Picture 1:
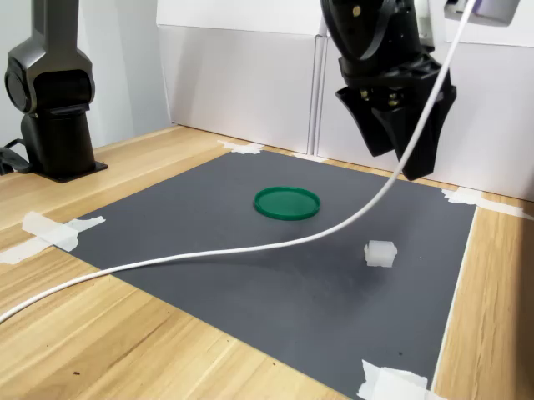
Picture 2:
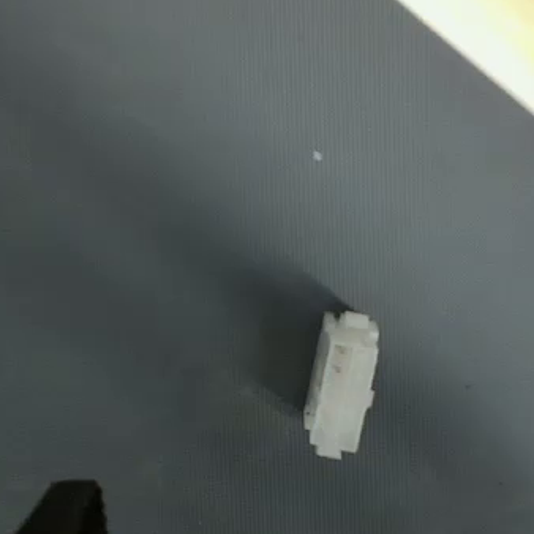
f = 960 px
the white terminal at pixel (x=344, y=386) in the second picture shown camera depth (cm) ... 20
